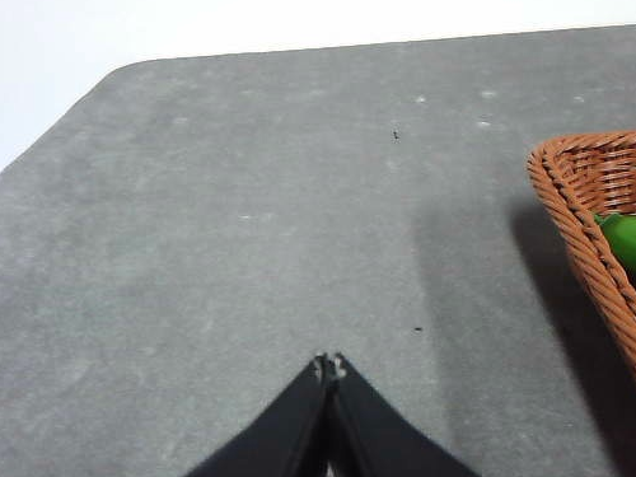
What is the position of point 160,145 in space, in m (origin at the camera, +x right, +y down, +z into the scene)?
(-0.142, -0.084, 0.530)

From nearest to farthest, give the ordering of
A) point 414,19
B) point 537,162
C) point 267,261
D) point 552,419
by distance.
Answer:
point 552,419 < point 537,162 < point 267,261 < point 414,19

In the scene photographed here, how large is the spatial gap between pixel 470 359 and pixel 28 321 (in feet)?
0.818

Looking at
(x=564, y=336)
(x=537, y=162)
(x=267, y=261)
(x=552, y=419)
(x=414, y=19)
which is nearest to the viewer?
(x=552, y=419)

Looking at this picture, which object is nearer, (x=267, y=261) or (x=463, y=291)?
(x=463, y=291)

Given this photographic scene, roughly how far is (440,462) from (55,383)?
264 mm

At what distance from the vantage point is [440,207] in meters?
0.400

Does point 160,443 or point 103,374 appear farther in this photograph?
point 103,374

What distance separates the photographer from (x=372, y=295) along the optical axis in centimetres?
32.9

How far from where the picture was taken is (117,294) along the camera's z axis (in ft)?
1.155

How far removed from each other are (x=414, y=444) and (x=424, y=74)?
588mm

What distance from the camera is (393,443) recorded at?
8.8 cm

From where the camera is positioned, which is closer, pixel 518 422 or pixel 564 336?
pixel 518 422

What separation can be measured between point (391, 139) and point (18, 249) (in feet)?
0.987

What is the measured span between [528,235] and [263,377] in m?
0.192

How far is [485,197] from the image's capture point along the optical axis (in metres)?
0.406

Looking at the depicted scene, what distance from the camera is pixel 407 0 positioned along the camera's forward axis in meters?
0.705

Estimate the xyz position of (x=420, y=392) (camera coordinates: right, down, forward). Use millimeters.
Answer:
(48, 72, 268)

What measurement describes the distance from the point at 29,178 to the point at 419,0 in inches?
18.96

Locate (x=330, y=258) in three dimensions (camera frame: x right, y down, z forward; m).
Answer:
(0.008, 0.013, 0.363)

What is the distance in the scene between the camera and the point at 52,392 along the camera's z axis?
11.42 inches

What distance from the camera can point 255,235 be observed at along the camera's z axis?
0.393 meters

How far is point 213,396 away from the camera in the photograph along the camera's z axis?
0.278 meters
